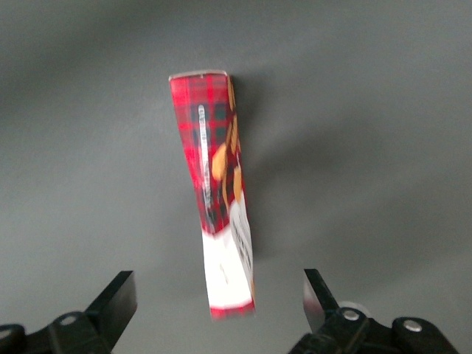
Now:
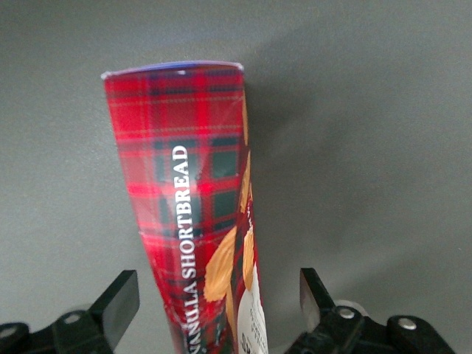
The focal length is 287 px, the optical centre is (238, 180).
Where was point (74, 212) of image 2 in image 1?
[129, 160]
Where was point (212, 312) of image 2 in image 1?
[216, 185]
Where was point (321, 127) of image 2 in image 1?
[281, 105]
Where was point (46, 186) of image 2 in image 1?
[112, 144]
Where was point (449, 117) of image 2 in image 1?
[361, 97]
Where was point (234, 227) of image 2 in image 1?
[224, 146]
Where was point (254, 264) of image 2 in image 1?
[242, 191]
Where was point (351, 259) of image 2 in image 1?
[305, 191]
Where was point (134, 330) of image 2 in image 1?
[165, 240]
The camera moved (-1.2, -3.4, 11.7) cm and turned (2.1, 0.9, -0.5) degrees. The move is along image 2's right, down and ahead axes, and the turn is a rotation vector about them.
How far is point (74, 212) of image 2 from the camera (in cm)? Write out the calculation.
In image 1: (129, 160)
Lens distortion: small
With the camera's turn undone = (129, 160) rotated by (-2.1, -0.9, 0.5) degrees = (124, 169)
Shift in x = 124 - 74 = 50 px
Pixels from centre = 124 - 238 = -114 px
Depth = (focal length · move right - pixels from centre · move ahead) / shift = (287 · (-1.2) - (-114) · 11.7) / 50 = (-344.4 - (-1333.8)) / 50 = 989.4 / 50 = 19.8 cm
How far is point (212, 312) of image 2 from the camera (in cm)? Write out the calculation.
In image 1: (216, 185)
Lens distortion: small
With the camera's turn undone = (216, 185) rotated by (-2.1, -0.9, 0.5) degrees = (211, 195)
Shift in y = 195 - 312 = -117 px
Pixels from centre = 195 - 180 = 15 px
Depth = (focal length · move down - pixels from centre · move ahead) / shift = (287 · (-3.4) - 15 · 11.7) / (-117) = (-975.8 - 175.5) / (-117) = -1151.3 / (-117) = 9.8 cm
